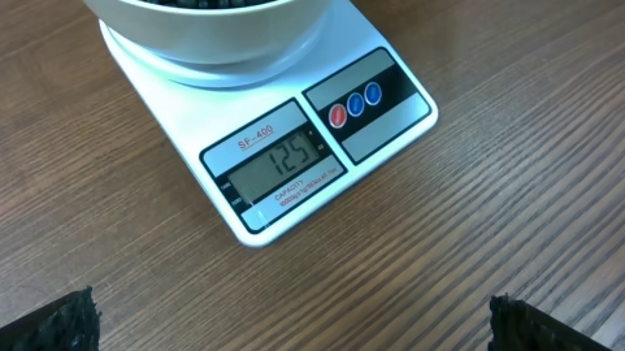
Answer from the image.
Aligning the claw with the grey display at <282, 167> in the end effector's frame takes 12 mm left and 33 mm down.
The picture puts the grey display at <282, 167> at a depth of 241 mm.
